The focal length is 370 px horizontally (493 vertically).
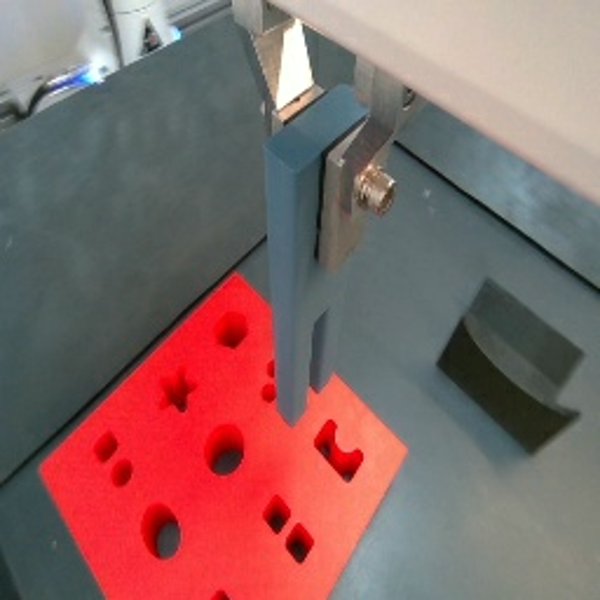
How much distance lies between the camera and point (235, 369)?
36.3 centimetres

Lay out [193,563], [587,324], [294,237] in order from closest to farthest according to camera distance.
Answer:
[294,237]
[193,563]
[587,324]

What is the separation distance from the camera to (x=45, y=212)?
0.355 metres

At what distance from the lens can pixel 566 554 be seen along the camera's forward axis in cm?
34.5

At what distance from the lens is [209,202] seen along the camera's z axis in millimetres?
454

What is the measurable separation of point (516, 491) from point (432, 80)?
40.2 centimetres

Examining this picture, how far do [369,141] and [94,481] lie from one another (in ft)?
1.031

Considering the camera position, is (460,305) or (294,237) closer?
(294,237)

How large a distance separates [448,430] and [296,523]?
0.636 ft

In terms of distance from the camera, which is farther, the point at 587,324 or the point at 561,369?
the point at 587,324

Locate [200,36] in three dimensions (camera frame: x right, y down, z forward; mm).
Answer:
(-109, -236, 430)

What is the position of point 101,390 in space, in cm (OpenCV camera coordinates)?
(-20.9, 7.2, 39.9)

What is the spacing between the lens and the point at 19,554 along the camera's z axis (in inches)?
12.82

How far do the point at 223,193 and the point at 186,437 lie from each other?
0.776ft

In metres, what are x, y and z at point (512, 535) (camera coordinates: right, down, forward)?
(0.211, 0.169, 0.350)

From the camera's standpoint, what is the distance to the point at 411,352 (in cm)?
43.8

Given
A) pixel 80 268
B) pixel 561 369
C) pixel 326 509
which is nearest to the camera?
pixel 326 509

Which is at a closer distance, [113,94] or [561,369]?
[113,94]

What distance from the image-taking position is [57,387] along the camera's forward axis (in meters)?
0.370

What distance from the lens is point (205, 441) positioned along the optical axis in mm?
329

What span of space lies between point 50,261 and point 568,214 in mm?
636

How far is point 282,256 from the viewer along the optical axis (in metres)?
0.142

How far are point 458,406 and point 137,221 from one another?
1.280 feet
